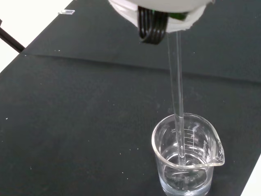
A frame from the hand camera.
Looking at this photo, is the surface at column 39, row 45 farther from the camera than the surface at column 18, row 187? (yes/no)
Answer: yes
depth from camera for the surface at column 186, row 123
Answer: 28.7 cm
What distance is the surface at column 53, row 88 from the camera at?
Answer: 48.9 cm
For the surface at column 82, row 147 and the surface at column 34, row 58, whose distance to the camera is larger?
Answer: the surface at column 34, row 58
Camera-to-surface at column 247, row 147 range?
Answer: 34.3 cm
